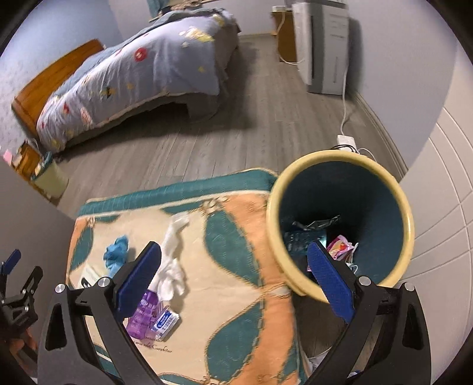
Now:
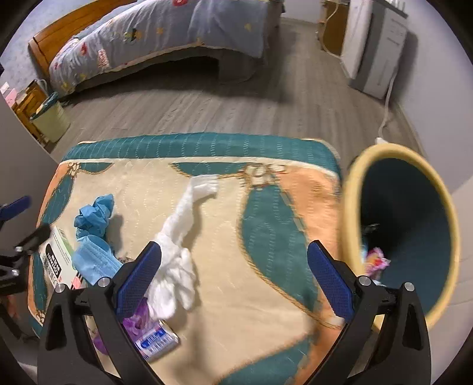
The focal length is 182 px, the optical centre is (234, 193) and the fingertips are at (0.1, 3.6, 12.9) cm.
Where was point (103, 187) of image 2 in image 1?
[117, 232]
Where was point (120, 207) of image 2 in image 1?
[132, 242]
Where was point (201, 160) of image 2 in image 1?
[176, 204]
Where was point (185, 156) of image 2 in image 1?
[166, 202]
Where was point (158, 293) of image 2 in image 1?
[163, 288]
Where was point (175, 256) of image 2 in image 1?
[169, 263]
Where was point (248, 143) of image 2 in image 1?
[202, 186]
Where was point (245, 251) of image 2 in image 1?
[209, 254]
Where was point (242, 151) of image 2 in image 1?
[200, 193]
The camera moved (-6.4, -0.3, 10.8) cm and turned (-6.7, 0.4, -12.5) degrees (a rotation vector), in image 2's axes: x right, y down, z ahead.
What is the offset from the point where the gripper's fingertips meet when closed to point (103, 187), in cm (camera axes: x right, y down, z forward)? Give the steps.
Match in image 1: (117, 232)
Lens distortion: too large to triangulate
Depth by eye ≈ 21.4 cm
Right of the camera ≈ -19.0 cm
Down from the camera ≈ -0.9 cm
From the fingertips = (right, down, depth) - fingertips = (-19.0, -0.9, 21.4) - (0.1, 3.6, 12.9) = (-19.1, -4.5, 8.5) cm
Between the fingers? no
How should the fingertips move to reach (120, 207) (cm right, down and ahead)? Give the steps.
Match in image 1: (132, 242)
Lens distortion: too large to triangulate
Depth by eye ≈ 20.0 cm
Right of the camera ≈ -14.5 cm
Down from the camera ≈ 1.7 cm
From the fingertips = (right, down, depth) - fingertips = (-14.5, 1.7, 20.0) - (0.1, 3.6, 12.9) = (-14.6, -1.9, 7.1) cm
Between the fingers? no
